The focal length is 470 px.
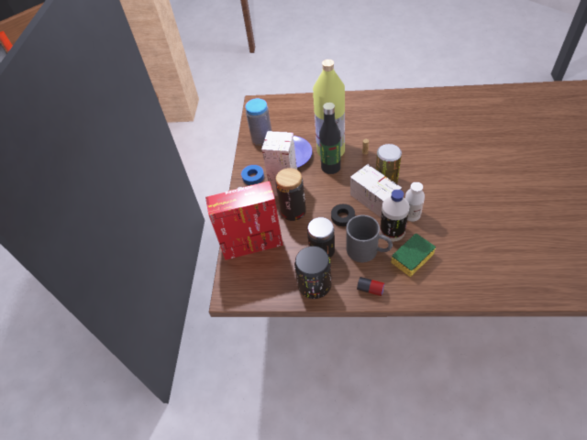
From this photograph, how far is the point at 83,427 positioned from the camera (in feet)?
5.665

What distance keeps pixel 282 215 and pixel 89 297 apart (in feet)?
1.807

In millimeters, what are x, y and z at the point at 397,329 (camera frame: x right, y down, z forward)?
(415, 437, 1854)

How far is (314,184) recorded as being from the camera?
1376mm

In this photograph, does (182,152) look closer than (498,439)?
No

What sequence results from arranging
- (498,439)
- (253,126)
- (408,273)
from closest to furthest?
(408,273) < (253,126) < (498,439)

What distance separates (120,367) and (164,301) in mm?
376

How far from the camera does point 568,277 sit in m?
1.122

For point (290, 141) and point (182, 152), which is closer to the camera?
point (290, 141)

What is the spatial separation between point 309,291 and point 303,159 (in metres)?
0.476

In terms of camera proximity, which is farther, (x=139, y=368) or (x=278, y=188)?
(x=139, y=368)

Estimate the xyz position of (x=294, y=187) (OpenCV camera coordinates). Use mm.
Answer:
(4, -83, 1193)

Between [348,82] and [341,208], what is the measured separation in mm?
1774

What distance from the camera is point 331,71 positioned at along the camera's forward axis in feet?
4.004

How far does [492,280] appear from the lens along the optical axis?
1133 millimetres

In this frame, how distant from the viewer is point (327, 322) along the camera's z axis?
1899 mm

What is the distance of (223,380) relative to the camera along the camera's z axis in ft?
5.868

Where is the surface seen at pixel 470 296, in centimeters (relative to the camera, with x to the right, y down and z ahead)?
(42.2, 18.3, 111.3)

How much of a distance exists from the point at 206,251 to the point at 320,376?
30.94 inches

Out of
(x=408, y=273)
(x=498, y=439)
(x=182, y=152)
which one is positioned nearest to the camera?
(x=408, y=273)

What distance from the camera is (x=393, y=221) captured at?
3.812 feet

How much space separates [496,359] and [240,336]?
98.9cm

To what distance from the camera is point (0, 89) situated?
2.969 ft
